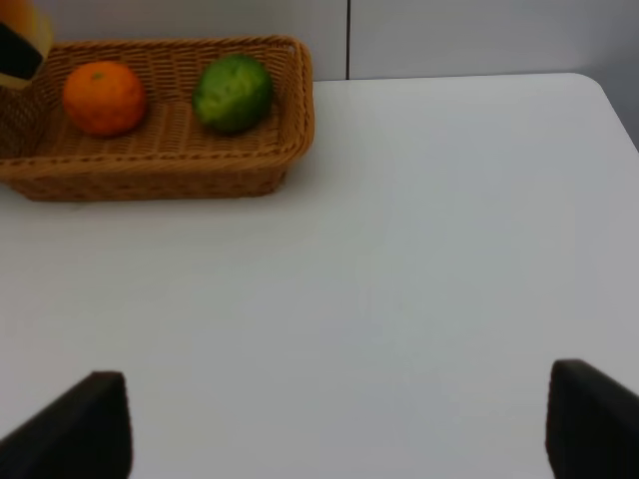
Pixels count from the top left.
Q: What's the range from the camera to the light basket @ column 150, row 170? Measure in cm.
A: Roughly 48.3 centimeters.
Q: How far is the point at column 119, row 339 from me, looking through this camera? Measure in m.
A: Roughly 0.446 meters.
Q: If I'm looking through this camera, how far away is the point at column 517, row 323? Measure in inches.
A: Roughly 17.8 inches.
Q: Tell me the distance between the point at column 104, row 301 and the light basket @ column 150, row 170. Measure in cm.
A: Roughly 11.0 centimeters.
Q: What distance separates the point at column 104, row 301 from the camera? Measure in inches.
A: Roughly 18.5 inches.
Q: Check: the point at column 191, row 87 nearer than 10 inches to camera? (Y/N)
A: N.
